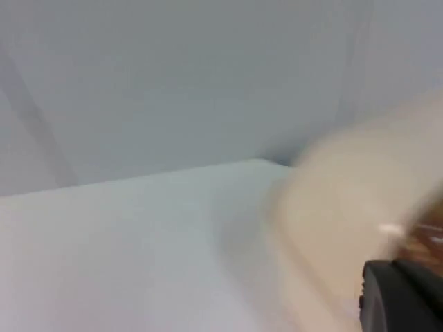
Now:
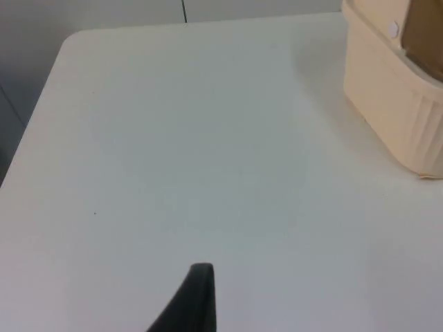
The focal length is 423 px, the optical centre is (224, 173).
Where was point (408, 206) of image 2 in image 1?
out of view
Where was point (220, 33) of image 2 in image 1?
[117, 202]
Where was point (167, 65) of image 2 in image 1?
[45, 267]
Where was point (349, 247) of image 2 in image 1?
out of view
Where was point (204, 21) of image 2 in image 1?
[96, 181]
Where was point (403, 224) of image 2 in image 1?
out of view
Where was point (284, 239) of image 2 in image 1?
out of view
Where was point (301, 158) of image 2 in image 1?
out of view
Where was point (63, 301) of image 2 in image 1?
out of view
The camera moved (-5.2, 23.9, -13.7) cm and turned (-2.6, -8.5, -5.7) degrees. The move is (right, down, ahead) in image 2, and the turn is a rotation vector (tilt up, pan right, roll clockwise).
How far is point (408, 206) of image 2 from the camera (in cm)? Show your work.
Match in image 1: out of view, so can't triangulate
Depth ≈ 45.7 cm
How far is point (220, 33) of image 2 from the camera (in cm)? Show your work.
Match in image 1: (117, 202)
Lens distortion: small
With the camera's turn undone = (117, 202) rotated by (2.6, 8.5, 5.7) degrees = (181, 175)
Shift in y = 175 - 33 = 142 px
Pixels from centre = 175 - 173 = 2 px
Depth = (focal length × move down - pixels from centre × move ahead) / shift = (423 × 23.9 - 2 × (-13.7)) / 142 = (10109.7 - (-27.4)) / 142 = 10137.1 / 142 = 71.4 cm
